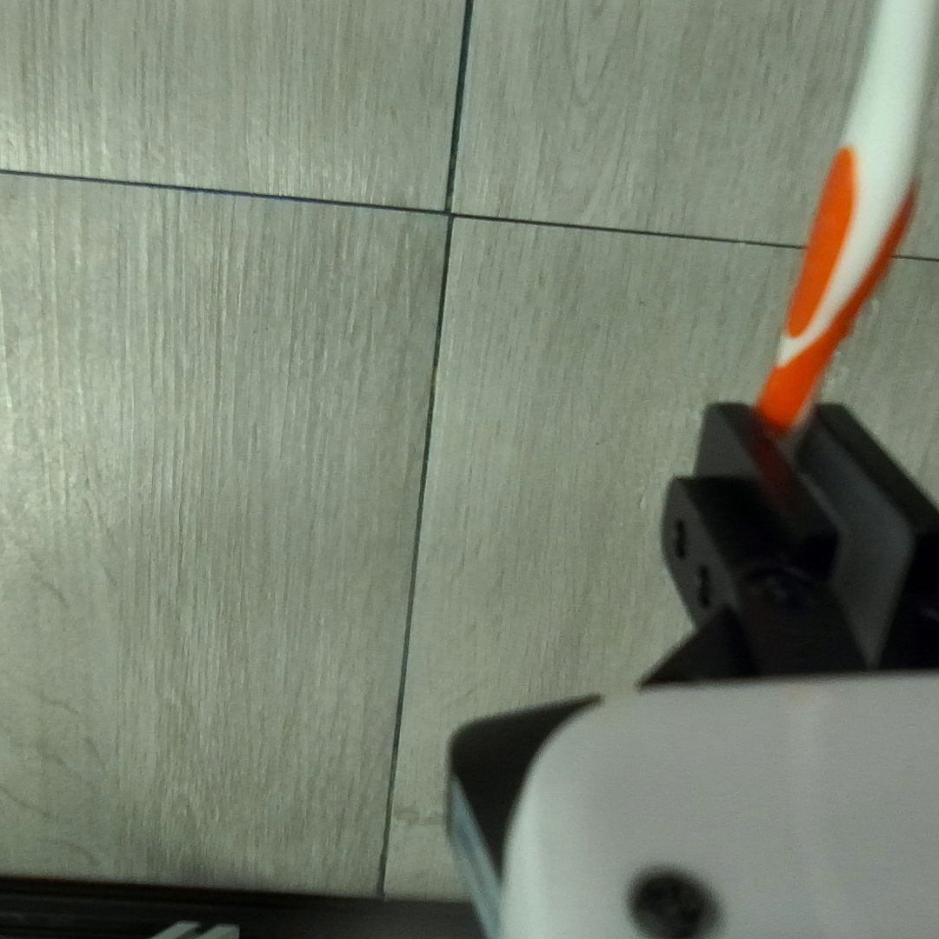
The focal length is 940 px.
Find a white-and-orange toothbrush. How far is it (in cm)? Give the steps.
Pixel: (868, 191)
Edge pixels: (818, 208), (903, 234)
Size in the image = √((903 - 818)² + (234 - 208)²) = 89 px
Actual size ≈ 1.1 cm
Depth = focal length × actual size / size in the image = 940 × 1.1 / 89 = 11.6 cm
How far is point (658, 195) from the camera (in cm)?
32.2
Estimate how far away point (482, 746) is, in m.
0.105
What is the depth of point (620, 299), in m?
0.334
